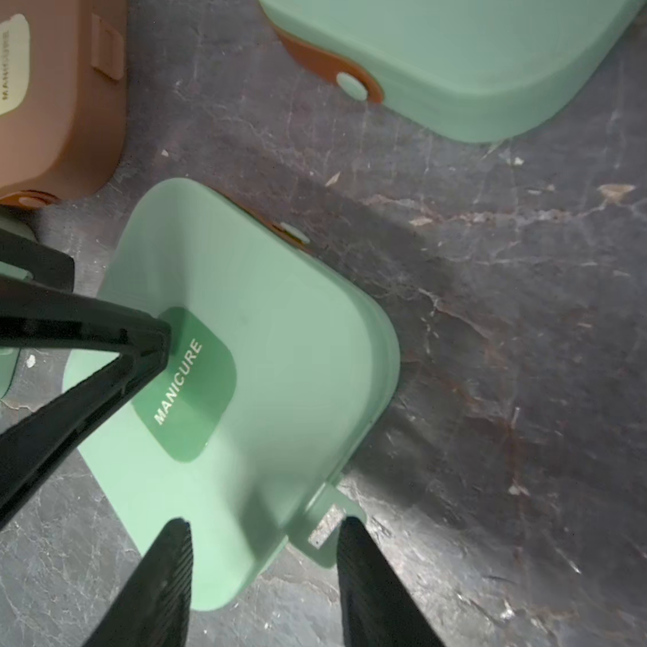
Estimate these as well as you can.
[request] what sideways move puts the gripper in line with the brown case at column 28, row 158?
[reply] left by 0.110 meters
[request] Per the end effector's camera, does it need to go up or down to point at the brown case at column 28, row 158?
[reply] up
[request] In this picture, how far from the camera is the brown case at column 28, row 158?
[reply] approximately 0.176 meters
